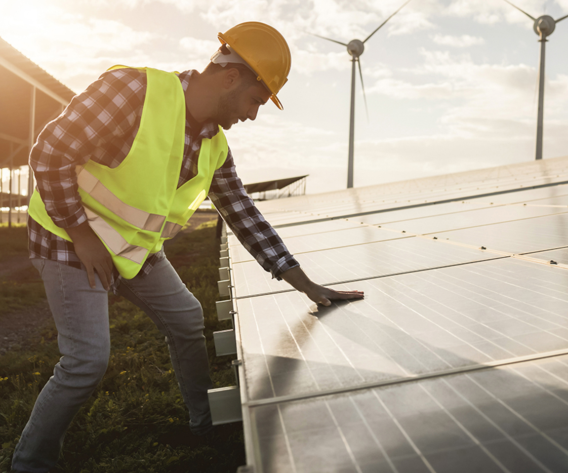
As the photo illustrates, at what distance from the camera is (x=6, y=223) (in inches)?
1024

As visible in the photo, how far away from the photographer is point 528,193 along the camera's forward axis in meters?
6.43

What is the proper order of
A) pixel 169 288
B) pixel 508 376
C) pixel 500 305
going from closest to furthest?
pixel 508 376, pixel 500 305, pixel 169 288

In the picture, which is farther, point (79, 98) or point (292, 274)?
point (292, 274)

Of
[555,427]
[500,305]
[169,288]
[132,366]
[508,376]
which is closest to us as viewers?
[555,427]

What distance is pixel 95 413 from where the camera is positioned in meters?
3.45

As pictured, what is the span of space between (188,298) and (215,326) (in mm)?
2710

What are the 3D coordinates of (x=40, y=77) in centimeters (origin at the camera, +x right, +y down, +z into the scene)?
(-789, -514, 1569)

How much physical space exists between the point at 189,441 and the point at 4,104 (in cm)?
1824

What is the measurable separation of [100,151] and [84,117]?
0.20 meters

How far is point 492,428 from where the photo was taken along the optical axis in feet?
3.47

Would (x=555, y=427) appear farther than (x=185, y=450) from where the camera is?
No

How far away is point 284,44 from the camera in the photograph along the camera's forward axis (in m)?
2.47

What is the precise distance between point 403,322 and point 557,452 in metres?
0.81

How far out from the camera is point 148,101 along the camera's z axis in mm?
2160

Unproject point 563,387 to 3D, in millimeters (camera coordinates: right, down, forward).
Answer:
(676, 365, 1186)

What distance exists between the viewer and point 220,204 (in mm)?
2905

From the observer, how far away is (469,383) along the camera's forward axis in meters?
1.25

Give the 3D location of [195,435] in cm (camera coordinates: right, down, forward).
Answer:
(-55, 125, 307)

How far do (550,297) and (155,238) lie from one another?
172cm

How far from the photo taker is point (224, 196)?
289cm

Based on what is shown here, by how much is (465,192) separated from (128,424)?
22.0 ft

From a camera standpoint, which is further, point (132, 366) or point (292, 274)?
point (132, 366)
